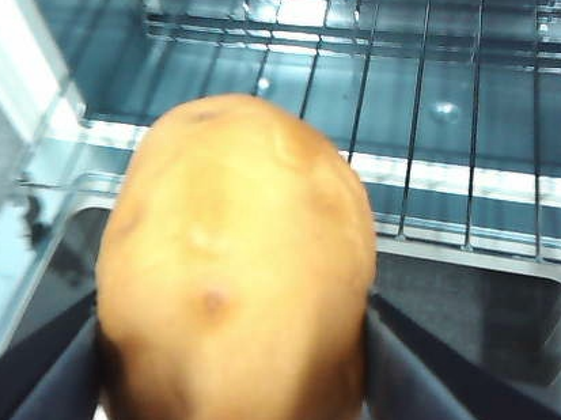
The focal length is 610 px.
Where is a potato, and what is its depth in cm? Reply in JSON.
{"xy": [237, 263], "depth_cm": 9.9}
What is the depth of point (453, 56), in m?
0.346
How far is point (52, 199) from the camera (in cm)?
34.8
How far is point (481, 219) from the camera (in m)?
0.289
